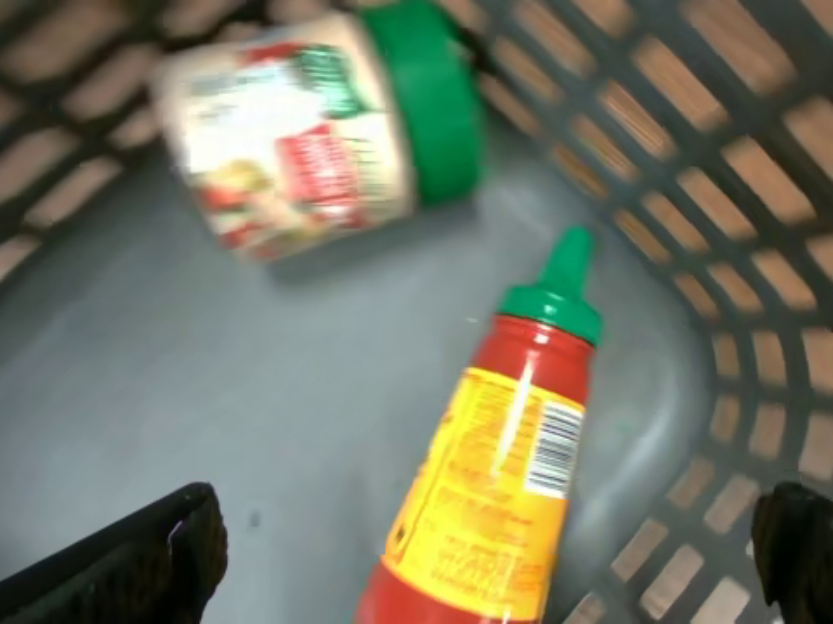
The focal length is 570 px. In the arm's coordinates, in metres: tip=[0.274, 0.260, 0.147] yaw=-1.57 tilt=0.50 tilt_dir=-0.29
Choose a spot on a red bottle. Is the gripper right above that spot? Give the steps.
Red bottle: pixel (493, 477)
Where the gripper would land: (451, 422)
Gap right in the image ≈ 0.012 m
Gap up in the image ≈ -0.015 m
Image right, in the arm's axes = (cos(yaw), sin(yaw)) = (cos(-1.57), sin(-1.57)) = (0.001, -1.000)
Image up, in the arm's axes = (-sin(yaw), cos(yaw)) = (1.000, 0.001)
Move = gap right · image right + gap up · image up = 0.012 · (0.001, -1.000) + (-0.015) · (1.000, 0.001) = (-0.015, -0.012) m
Target = tip + move = (0.274, 0.260) + (-0.015, -0.012) = (0.259, 0.248) m
Length of the move = √((-0.015)² + (-0.012)²) = 0.019 m
Lined up (within 0.02 m)? 0.019 < 0.02, so yes
